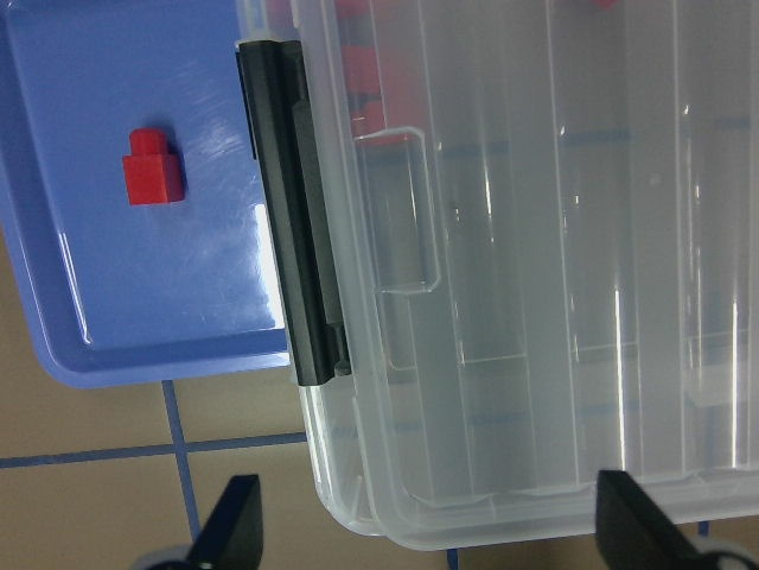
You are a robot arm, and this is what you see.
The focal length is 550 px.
Find the offset of the red block near 151,169 from the fingertip point, expressed in the gripper frame. A rough figure will do.
Looks like 19cm to the left, 12cm up and 27cm forward.
